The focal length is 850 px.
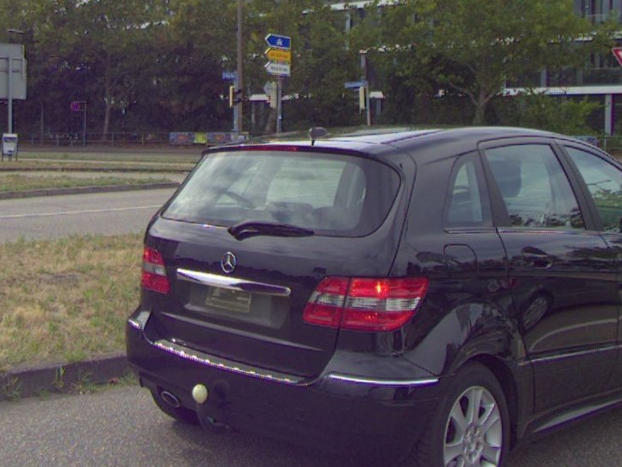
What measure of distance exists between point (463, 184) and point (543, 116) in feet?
147

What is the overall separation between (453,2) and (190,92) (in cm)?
1666

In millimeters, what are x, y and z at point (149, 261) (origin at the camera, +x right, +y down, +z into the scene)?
(-799, 145, 4212)

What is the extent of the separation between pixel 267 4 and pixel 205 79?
24.2 ft

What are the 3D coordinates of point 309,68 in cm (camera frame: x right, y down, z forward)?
(-17, -935, 5097)

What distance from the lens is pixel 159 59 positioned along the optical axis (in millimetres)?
55063

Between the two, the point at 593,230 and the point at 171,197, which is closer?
the point at 171,197

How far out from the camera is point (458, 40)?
45.0 metres

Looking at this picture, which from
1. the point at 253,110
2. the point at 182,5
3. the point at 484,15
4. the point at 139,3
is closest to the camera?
the point at 484,15

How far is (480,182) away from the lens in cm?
416

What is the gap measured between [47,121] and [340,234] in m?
61.2

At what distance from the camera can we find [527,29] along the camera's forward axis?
42394 mm

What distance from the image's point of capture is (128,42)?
50.7 metres

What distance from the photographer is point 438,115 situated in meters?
47.0

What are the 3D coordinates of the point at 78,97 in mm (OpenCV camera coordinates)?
(-15779, -8852, 56315)

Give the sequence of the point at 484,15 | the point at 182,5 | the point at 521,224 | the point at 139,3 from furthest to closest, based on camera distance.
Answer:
1. the point at 139,3
2. the point at 182,5
3. the point at 484,15
4. the point at 521,224

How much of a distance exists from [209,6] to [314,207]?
4350 cm

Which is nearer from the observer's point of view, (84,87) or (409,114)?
(409,114)

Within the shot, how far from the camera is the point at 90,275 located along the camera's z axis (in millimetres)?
7239

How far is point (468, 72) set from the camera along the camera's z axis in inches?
1851

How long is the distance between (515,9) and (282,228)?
46822 mm

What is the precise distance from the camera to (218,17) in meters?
49.2

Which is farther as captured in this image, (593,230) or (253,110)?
(253,110)
